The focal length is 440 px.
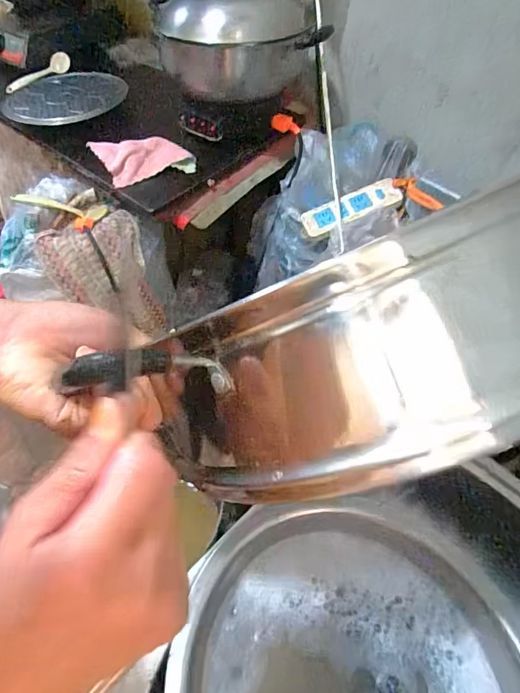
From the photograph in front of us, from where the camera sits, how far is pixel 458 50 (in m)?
0.878

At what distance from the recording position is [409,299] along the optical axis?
189mm

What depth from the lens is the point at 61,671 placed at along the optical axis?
0.162 m

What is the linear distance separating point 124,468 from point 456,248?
6.33 inches

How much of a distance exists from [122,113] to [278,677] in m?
1.015

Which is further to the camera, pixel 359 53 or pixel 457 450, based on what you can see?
pixel 359 53

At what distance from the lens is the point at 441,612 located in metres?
0.553

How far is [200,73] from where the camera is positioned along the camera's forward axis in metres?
0.789

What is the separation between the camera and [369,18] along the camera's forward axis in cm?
93.2

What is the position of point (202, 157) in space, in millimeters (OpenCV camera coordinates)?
(-137, -434, 929)

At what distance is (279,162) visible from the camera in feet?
3.116

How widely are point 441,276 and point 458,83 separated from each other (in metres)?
0.947

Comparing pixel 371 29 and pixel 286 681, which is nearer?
pixel 286 681

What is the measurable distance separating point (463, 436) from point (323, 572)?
431 mm

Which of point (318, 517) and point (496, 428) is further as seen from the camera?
point (318, 517)

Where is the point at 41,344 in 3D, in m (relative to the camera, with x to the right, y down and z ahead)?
(-0.123, -0.003, 0.232)

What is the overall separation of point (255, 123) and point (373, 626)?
0.861 metres

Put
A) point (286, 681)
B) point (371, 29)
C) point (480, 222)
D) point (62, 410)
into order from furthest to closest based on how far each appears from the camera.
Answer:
point (371, 29) → point (286, 681) → point (62, 410) → point (480, 222)

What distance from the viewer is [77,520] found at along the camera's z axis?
16.1 cm

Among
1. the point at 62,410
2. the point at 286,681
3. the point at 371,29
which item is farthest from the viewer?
the point at 371,29

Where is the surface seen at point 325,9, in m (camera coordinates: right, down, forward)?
(0.141, -0.764, 0.917)

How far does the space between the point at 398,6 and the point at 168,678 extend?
119.1 centimetres

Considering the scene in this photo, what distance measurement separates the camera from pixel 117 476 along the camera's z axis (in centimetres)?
16.9
